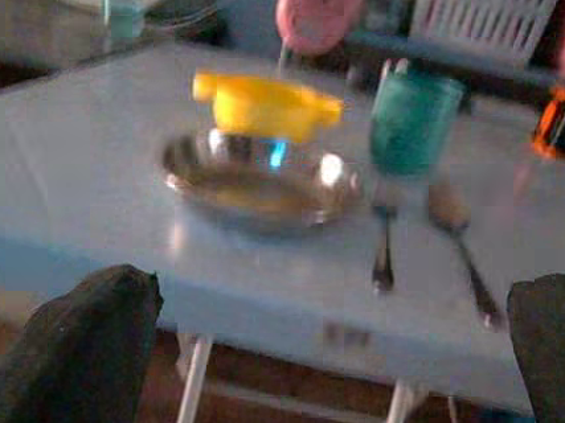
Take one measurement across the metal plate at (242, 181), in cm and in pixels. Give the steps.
Real span ≈ 14.2 cm
Opposite edges: (162, 168), (358, 201)
Apparent span = √((358 − 162)² + (201 − 168)²) = 199 px
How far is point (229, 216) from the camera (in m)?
0.347
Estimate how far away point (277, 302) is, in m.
0.296
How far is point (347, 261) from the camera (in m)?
0.352
